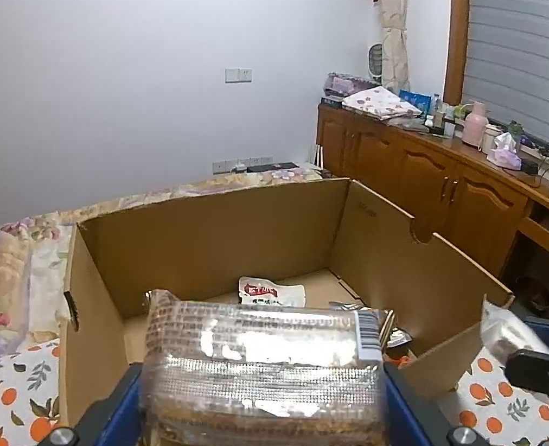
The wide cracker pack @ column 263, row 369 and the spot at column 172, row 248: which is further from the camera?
spot at column 172, row 248

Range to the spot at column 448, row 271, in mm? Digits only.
268

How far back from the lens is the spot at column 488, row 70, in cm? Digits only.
146.2

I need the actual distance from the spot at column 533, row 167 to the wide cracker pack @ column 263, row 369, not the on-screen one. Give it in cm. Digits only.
171.9

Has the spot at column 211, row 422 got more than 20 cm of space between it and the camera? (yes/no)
No

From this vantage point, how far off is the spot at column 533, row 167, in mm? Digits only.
1230

